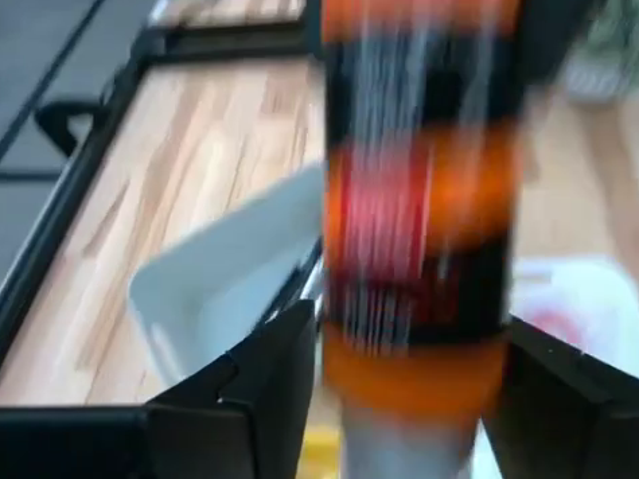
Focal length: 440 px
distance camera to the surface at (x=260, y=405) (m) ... 0.06
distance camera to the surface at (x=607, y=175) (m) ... 0.40
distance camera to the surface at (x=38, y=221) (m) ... 0.48
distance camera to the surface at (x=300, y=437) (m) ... 0.09
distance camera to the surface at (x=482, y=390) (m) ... 0.08
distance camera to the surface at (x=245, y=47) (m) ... 0.60
